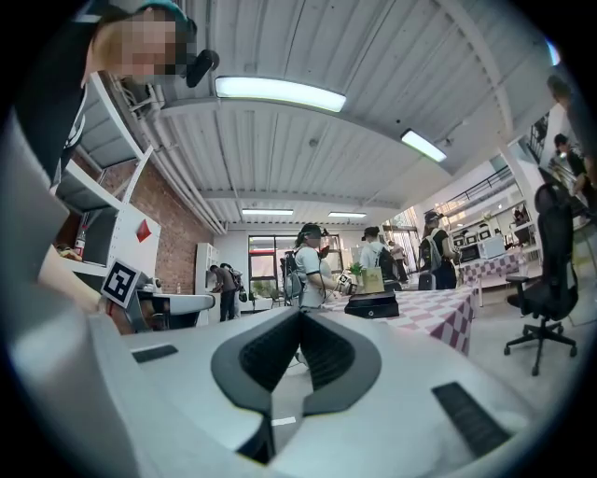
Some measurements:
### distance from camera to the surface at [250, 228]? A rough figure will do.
Close to 184in.

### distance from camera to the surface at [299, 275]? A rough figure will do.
Close to 47in.

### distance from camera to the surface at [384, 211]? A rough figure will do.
Close to 176in.

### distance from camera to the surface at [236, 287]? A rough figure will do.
Close to 136in.

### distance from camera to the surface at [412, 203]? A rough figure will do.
Close to 144in.

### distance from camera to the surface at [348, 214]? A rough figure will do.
Close to 150in.

